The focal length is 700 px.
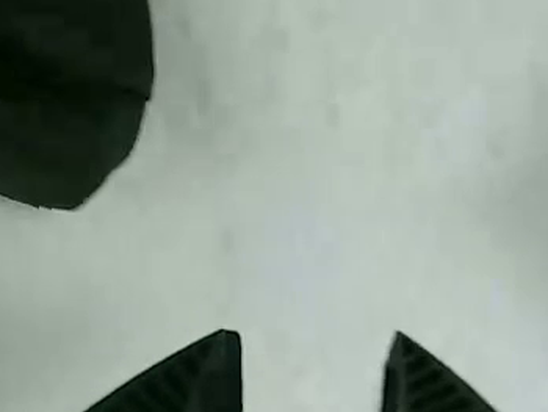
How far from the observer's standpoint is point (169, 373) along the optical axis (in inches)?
4.61

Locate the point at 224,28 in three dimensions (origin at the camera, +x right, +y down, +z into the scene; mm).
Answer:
(-13, -46, 186)

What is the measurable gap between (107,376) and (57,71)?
79 millimetres

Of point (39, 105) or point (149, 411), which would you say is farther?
point (39, 105)

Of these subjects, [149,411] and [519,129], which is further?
[519,129]

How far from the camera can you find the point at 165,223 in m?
0.19

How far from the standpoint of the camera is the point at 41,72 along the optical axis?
178 millimetres

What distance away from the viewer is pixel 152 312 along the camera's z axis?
0.611ft

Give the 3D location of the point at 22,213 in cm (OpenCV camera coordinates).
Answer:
(-6.4, 0.2, 18.2)

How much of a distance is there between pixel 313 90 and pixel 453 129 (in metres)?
0.04

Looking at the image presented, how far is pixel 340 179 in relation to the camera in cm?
19.1

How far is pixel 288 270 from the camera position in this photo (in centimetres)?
19.0

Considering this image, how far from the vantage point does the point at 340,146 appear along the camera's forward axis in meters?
0.19

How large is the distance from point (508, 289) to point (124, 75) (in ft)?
0.39

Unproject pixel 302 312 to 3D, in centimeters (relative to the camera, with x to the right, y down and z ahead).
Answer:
(0.8, 2.9, 19.1)

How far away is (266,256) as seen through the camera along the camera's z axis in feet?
0.62

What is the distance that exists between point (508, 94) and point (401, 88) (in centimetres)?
3.0

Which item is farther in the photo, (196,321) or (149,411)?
(196,321)

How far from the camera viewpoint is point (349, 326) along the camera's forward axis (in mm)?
192

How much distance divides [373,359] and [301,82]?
7.8 centimetres
